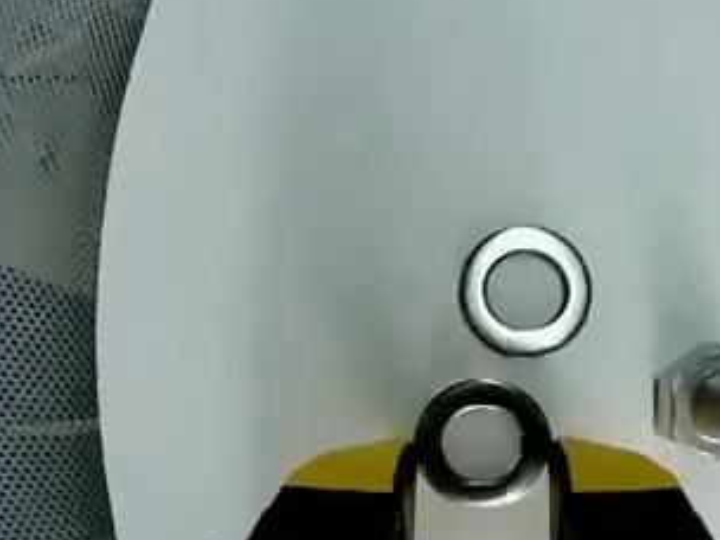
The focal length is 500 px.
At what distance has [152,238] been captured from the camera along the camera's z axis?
6.42 inches

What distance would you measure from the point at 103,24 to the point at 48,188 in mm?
80

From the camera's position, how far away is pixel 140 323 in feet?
0.519

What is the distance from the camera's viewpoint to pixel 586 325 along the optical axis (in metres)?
0.128

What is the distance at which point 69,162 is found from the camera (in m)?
0.189

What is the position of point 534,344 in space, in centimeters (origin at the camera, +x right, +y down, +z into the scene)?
(4.7, 2.1, 13.0)

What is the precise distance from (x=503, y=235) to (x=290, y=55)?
3.85 inches

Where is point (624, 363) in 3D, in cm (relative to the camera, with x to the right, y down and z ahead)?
(7.2, 2.8, 12.4)

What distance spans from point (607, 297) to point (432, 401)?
0.057 m

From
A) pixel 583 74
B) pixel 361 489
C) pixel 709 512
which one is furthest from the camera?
pixel 583 74

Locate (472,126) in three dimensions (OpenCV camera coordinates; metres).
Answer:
(0.034, -0.044, 0.146)

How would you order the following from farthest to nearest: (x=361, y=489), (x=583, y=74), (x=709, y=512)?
(x=583, y=74) > (x=709, y=512) > (x=361, y=489)

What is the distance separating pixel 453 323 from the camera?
0.137 meters

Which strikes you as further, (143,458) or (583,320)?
(143,458)

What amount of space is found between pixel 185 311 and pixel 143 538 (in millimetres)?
84

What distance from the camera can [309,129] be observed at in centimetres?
15.7

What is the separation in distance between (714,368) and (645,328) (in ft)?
0.081

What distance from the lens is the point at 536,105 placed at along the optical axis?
14.3 cm

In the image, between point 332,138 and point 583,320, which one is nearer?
point 583,320

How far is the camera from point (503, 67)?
0.147 meters

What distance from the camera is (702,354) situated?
0.116 m

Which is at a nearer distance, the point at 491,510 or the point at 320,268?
the point at 491,510

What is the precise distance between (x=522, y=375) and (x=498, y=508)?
0.128 ft
